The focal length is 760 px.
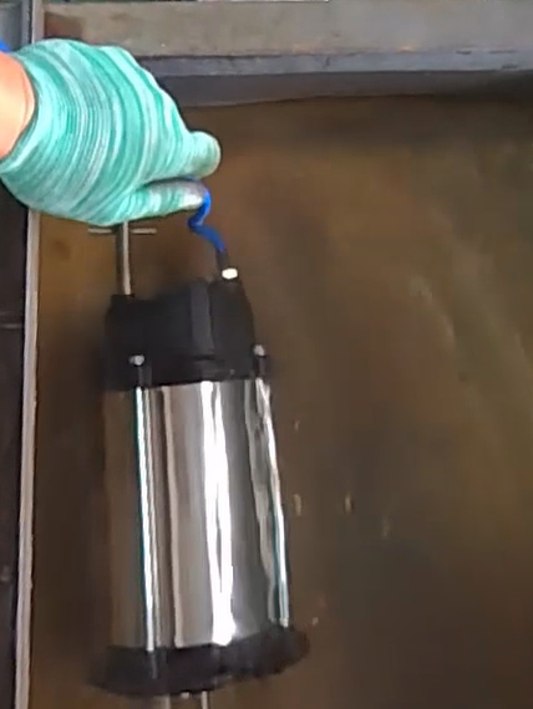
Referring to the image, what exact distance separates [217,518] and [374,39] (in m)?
0.345

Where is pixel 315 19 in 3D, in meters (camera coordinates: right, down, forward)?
(0.033, -0.225, 0.480)

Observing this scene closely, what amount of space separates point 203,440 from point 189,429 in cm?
1.3

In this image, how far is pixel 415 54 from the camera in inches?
19.59

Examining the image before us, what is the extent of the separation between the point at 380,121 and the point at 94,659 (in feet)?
1.444

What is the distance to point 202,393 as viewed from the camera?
572 millimetres

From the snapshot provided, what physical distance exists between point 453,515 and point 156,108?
0.402 metres

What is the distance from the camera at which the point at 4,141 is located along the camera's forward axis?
368mm

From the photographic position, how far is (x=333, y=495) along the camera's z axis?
0.653m

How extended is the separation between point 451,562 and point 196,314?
27.0cm

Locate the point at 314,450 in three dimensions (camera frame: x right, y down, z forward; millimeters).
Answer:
(38, 69, 654)

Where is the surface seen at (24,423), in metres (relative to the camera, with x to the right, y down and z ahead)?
(-0.138, 0.034, 0.457)

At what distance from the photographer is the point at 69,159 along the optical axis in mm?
387

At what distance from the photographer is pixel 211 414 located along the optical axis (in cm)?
57.4

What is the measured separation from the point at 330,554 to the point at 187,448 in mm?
150

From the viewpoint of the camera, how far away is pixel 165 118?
40.5 centimetres

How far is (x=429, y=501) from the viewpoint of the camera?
0.648 metres

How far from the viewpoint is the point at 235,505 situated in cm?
56.9
